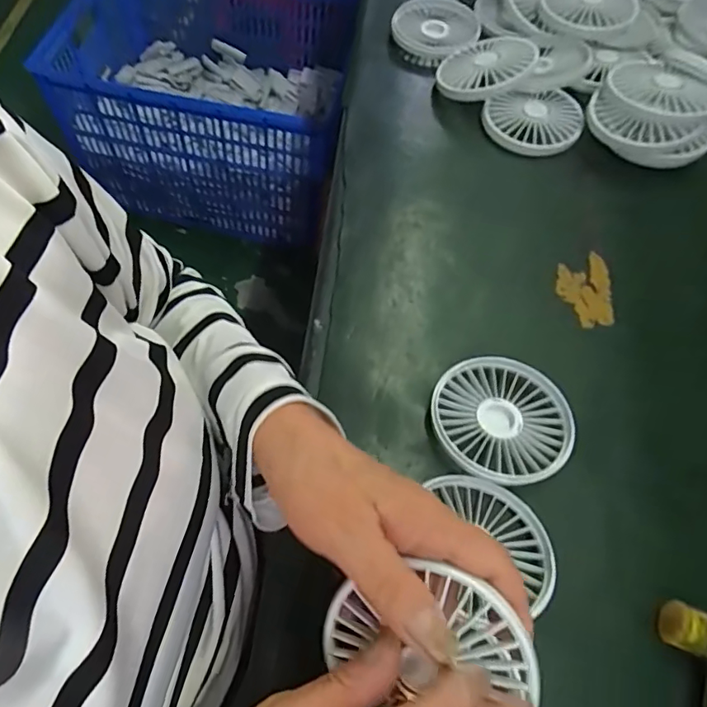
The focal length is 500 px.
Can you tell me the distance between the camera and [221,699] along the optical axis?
0.287 metres

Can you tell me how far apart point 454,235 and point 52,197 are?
1.054ft

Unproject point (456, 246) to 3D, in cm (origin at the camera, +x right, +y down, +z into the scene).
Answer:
(8.1, -8.9, 43.7)

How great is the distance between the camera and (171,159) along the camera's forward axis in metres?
1.072

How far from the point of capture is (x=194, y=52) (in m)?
1.226

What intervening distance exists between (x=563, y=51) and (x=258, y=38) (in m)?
0.921

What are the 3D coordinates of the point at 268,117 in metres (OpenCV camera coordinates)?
(-0.166, -0.439, 0.930)

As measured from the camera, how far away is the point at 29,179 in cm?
19.5

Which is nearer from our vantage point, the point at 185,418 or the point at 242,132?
the point at 185,418

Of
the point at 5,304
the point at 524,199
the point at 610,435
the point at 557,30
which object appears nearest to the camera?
the point at 5,304

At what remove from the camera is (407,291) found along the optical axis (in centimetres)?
40.7

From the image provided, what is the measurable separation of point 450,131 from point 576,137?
0.359 ft

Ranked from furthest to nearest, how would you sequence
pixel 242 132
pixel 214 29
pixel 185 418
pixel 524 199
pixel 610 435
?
pixel 214 29 → pixel 242 132 → pixel 524 199 → pixel 610 435 → pixel 185 418

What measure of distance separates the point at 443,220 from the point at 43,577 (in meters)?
0.389

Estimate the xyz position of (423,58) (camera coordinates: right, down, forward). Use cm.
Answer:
(6.5, -29.9, 53.3)

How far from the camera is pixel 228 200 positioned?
116.9 cm

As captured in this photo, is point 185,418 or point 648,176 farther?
point 648,176

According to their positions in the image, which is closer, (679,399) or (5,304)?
(5,304)

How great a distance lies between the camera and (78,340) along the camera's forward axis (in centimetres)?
19.7

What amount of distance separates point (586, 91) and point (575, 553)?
0.422 metres

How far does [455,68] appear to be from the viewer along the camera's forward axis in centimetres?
51.6

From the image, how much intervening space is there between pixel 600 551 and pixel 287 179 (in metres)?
0.951

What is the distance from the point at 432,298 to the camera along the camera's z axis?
41.0 centimetres
